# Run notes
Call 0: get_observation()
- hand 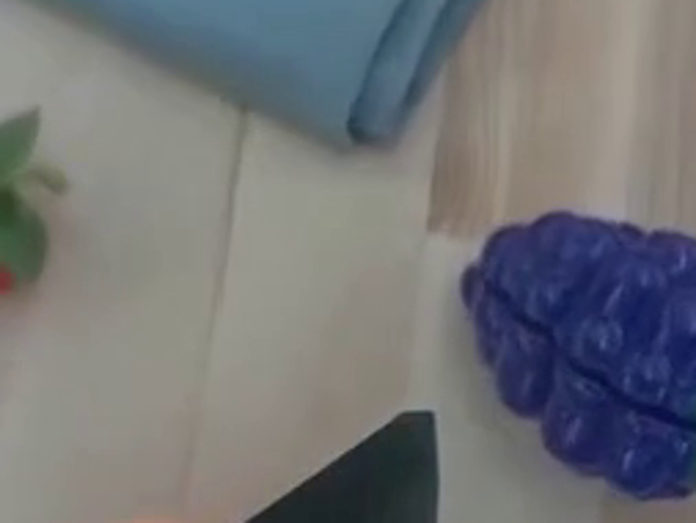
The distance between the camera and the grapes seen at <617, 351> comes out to 0.144 m.
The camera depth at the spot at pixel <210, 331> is 0.204 m.
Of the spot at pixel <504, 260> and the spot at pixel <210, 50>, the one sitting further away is the spot at pixel <210, 50>.
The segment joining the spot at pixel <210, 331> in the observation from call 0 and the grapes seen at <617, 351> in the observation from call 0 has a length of 0.095 m.
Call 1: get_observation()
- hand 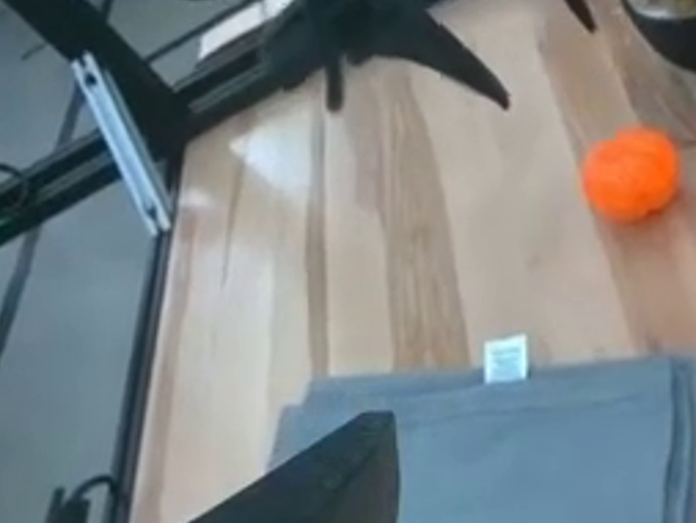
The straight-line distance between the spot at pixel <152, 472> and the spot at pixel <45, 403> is 1.915 m.
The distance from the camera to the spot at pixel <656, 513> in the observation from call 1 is 0.343 m.
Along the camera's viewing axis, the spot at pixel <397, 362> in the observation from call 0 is 0.195 m out.
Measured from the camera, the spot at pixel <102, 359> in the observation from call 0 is 0.208 m away.
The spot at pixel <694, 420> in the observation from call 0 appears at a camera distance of 0.140 m.
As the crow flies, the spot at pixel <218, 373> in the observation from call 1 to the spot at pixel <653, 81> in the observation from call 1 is 0.329 m.
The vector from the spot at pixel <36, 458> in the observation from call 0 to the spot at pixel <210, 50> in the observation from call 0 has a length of 0.095 m.
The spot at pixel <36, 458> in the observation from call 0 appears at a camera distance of 0.206 m.
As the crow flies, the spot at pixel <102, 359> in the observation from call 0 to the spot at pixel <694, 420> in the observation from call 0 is 0.128 m.
